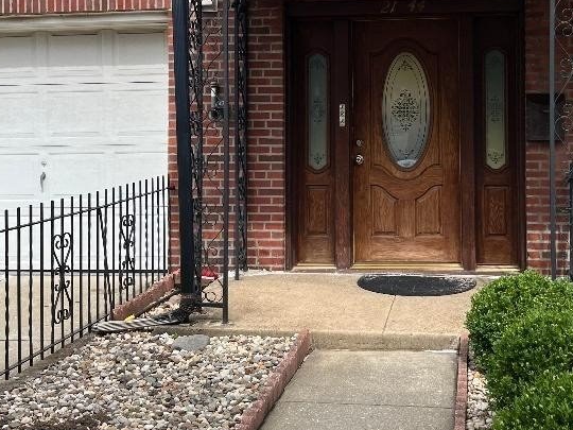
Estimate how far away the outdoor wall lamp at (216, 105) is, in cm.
765.6
